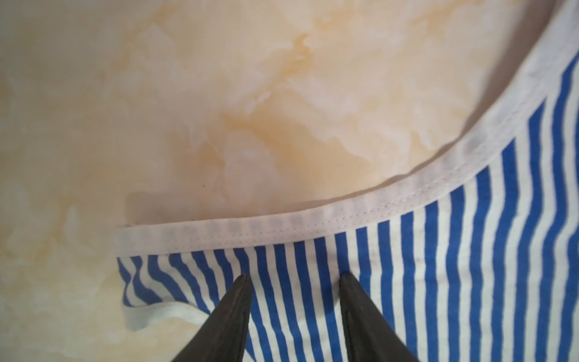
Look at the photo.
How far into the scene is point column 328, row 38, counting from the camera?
79 millimetres

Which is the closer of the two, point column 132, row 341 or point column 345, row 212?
Point column 345, row 212

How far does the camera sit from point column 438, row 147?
83 millimetres

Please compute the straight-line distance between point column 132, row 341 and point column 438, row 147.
184 millimetres

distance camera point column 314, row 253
96 millimetres

